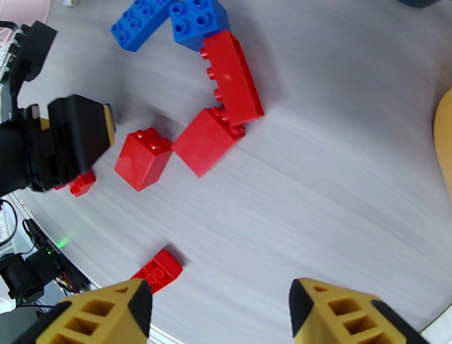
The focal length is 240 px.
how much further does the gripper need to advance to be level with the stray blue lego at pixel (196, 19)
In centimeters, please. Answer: 10.1 centimetres
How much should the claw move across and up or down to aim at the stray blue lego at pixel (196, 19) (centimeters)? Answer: 2.0 centimetres left, then 11.4 centimetres up
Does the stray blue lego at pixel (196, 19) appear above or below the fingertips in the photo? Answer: above
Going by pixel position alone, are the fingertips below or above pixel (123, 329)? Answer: above
